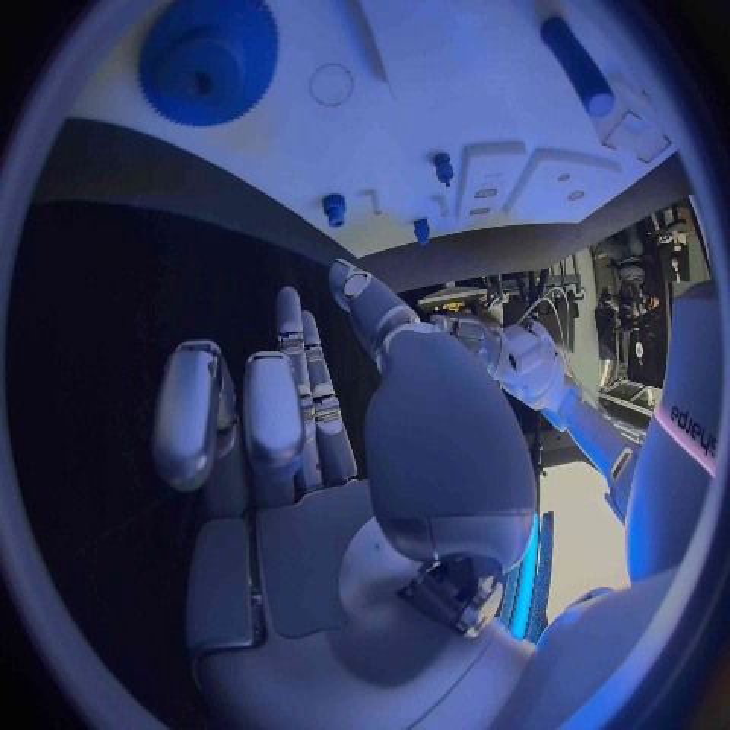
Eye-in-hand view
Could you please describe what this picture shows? A fisheye view shows a grey robotic hand with its fingers extended beside a pale work surface holding several blue parts, with robot arms and equipment in the background.
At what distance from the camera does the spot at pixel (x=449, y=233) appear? Roughly 10.5 inches from the viewpoint.
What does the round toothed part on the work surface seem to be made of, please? It appears to be plastic.
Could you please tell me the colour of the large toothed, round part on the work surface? Blue.
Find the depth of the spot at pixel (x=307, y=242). I'd estimate 10.2 inches.
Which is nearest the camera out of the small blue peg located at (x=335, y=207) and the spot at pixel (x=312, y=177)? The spot at pixel (x=312, y=177) is in front.
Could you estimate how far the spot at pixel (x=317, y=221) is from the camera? I'd say 7.8 inches.
